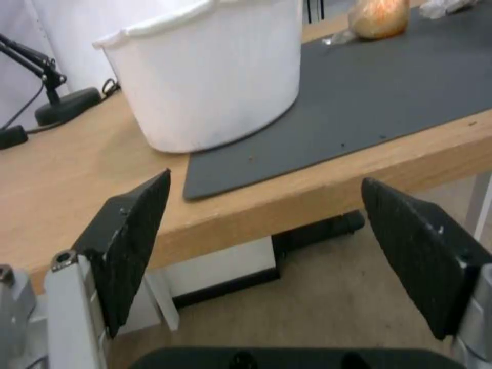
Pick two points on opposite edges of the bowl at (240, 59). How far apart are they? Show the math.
Real size: about 17.9 cm
Endpoints: (129, 104), (301, 35)
Size in pixels = sqrt((301 - 129)^2 + (104 - 35)^2) = 185 px
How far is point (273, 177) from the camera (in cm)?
19.3
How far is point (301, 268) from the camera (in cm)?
116.1
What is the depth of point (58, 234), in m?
0.21
